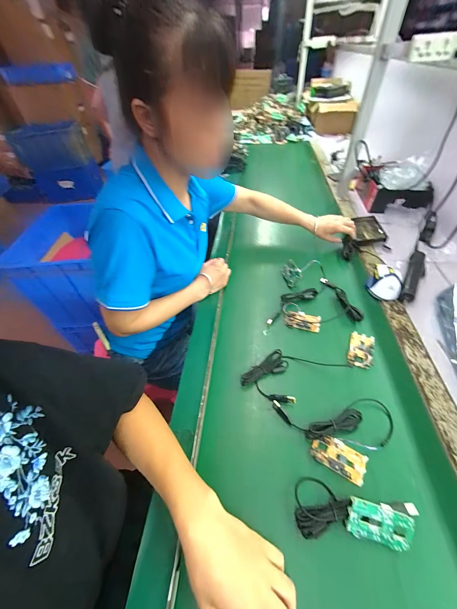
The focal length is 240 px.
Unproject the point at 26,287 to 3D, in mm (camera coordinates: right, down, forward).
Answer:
(-761, -64, 902)

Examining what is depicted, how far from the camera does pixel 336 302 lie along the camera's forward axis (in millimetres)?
613

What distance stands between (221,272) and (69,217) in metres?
1.183

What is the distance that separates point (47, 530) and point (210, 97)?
1.846 ft

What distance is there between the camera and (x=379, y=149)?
124.8cm

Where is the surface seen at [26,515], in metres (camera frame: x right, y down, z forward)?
(-0.168, 0.176, 0.199)

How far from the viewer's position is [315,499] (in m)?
0.354

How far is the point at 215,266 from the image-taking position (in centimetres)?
63.6

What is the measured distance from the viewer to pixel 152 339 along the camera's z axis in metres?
0.671

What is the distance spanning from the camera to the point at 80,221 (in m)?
1.349

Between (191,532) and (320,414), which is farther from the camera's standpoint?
(320,414)

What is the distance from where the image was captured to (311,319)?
58.4 cm

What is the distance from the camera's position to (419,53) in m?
0.714

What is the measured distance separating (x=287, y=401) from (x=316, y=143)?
200.2cm

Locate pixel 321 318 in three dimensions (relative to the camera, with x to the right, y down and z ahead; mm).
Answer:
(225, 35, 579)

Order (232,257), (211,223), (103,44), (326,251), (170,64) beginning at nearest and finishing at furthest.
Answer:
(170,64) → (103,44) → (326,251) → (232,257) → (211,223)

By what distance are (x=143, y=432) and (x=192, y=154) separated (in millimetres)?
485

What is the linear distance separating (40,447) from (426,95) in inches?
60.20

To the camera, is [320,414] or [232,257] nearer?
[320,414]

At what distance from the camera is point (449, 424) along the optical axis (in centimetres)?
41.9

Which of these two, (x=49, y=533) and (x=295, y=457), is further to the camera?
(x=295, y=457)

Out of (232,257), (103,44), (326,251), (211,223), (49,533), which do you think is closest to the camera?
(49,533)

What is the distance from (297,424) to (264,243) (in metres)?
0.611
